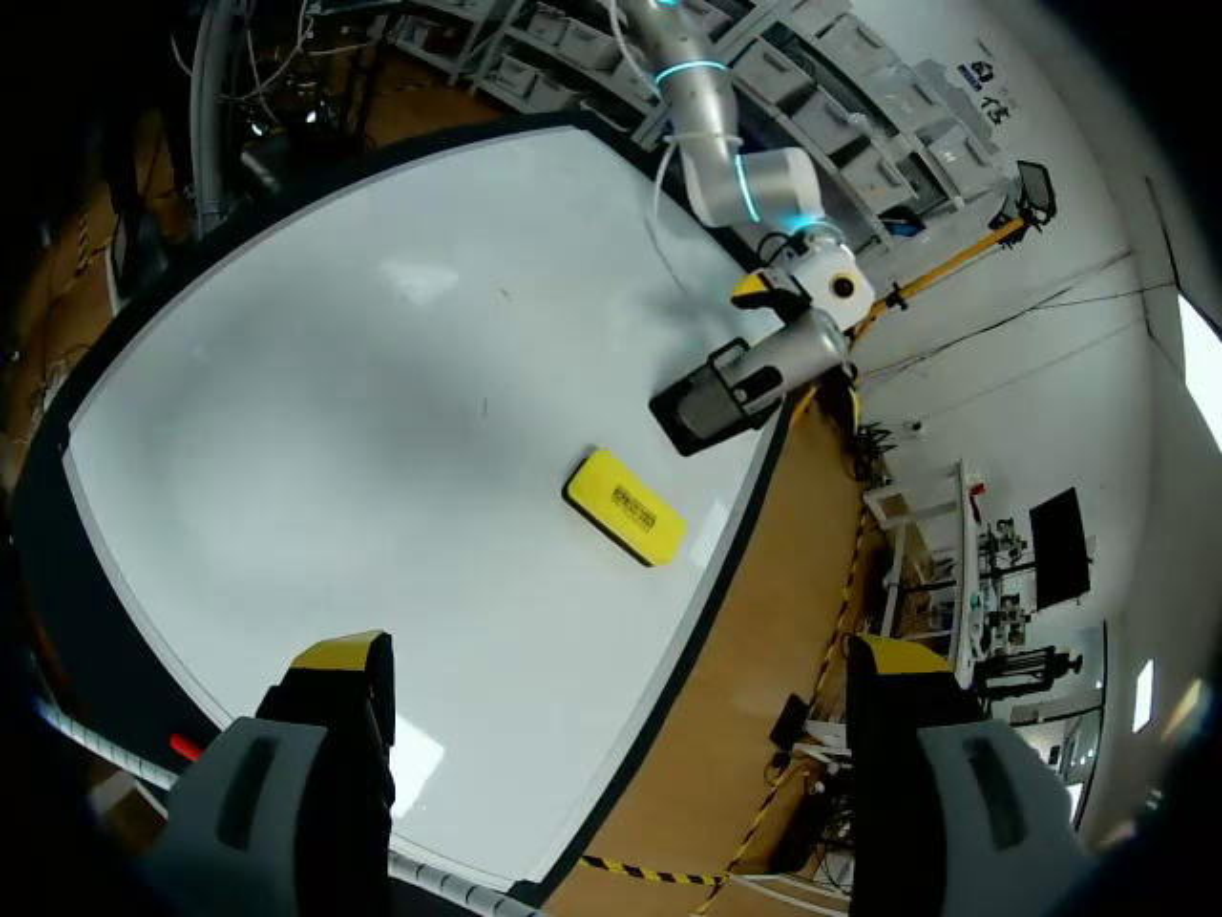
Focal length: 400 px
> Give me the longest visible dimension of the yellow eraser at 604,491. (in cm)
11.3 cm
> what depth is the yellow eraser at 604,491 at
(in cm)
32.8 cm
